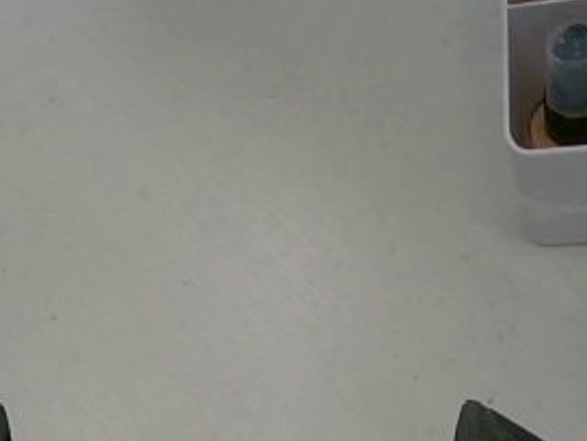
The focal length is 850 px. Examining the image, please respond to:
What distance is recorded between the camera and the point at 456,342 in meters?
0.350

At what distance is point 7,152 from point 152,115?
9.3cm

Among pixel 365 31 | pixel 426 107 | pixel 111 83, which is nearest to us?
pixel 426 107

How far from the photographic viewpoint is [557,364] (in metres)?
0.332

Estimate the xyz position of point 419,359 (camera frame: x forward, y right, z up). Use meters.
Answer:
(0.351, 0.053, -0.058)

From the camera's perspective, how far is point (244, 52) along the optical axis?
47.1cm

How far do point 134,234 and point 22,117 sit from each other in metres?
0.125

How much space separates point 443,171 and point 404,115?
3.9 cm

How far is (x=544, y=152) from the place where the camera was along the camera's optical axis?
302 millimetres

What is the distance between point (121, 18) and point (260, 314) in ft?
0.742

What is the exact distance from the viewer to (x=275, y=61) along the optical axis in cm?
46.1

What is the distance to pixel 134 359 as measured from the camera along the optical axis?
1.291 feet

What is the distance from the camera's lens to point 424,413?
33.8 centimetres

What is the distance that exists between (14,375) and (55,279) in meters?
0.054

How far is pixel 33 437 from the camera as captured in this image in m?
0.388

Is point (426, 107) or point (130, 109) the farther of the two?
point (130, 109)

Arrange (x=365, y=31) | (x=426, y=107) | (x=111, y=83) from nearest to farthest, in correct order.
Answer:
(x=426, y=107) < (x=365, y=31) < (x=111, y=83)

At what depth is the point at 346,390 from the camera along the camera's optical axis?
353mm

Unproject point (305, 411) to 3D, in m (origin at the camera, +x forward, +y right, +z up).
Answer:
(0.354, 0.005, -0.081)

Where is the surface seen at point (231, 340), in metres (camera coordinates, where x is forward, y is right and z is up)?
(0.383, -0.028, -0.055)

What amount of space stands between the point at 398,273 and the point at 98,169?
0.183 m

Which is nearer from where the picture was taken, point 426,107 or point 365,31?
point 426,107
